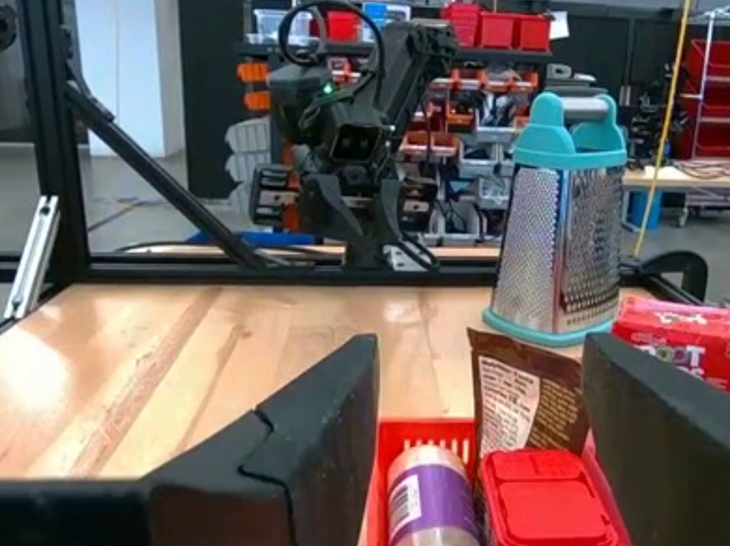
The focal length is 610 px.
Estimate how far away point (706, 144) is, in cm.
490.7
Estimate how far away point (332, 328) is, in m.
0.638
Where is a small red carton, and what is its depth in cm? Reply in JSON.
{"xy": [549, 524], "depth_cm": 23.9}
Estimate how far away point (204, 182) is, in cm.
414.7
